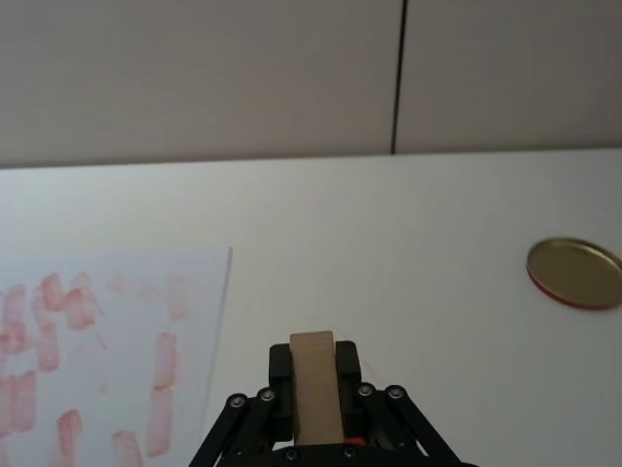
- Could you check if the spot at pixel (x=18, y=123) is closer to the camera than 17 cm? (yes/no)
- No
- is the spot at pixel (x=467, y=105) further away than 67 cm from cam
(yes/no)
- No
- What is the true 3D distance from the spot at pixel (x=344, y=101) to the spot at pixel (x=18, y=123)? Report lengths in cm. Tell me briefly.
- Around 32.2 cm.
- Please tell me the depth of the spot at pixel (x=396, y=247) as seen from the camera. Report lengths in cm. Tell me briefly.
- I'd estimate 34.2 cm.
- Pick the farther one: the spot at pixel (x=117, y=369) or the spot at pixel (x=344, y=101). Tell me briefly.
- The spot at pixel (x=344, y=101) sits farther back.
